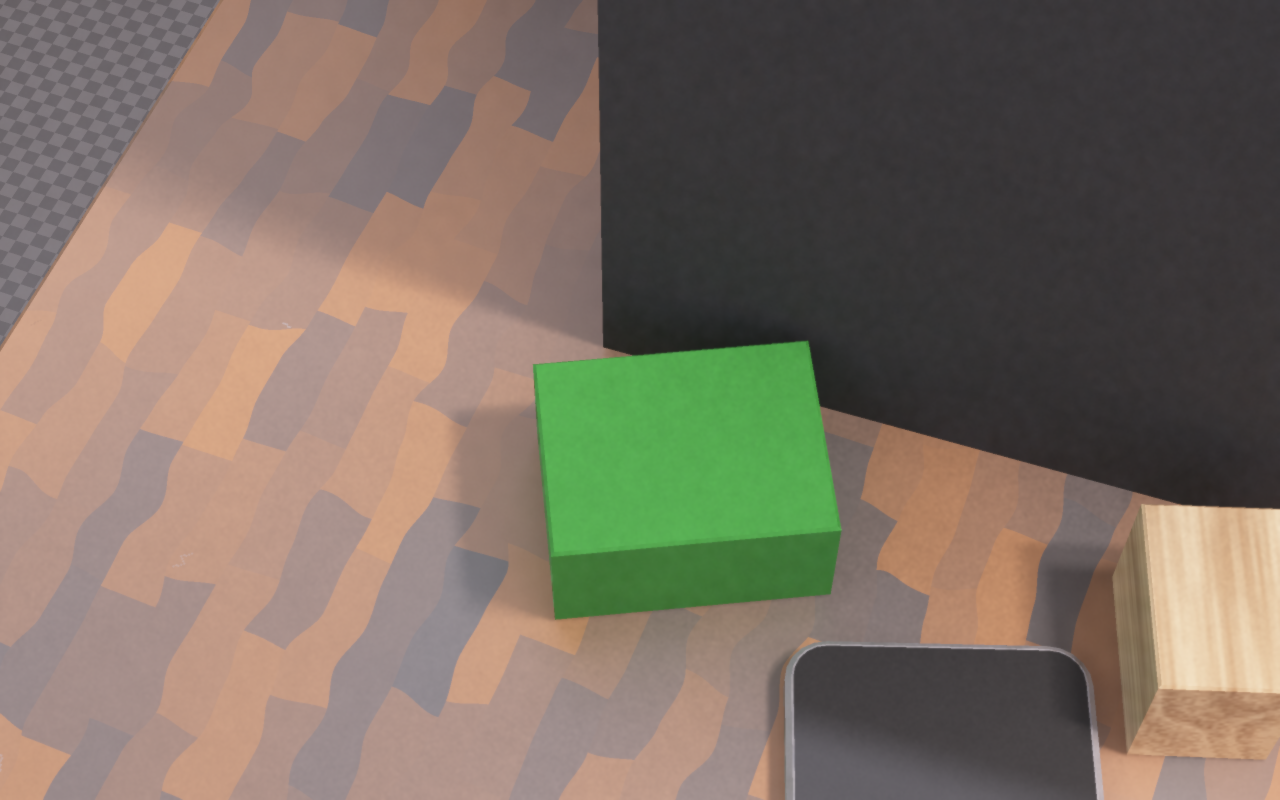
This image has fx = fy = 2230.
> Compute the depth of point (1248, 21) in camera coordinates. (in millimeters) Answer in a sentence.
It's about 434mm away.
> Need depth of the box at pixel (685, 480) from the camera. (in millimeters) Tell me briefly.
543mm from the camera.
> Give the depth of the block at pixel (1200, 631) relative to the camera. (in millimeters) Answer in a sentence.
The camera is 517mm from the block at pixel (1200, 631).
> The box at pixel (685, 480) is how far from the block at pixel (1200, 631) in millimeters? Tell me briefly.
Best guess: 127mm.
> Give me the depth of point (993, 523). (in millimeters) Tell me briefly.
About 577mm.
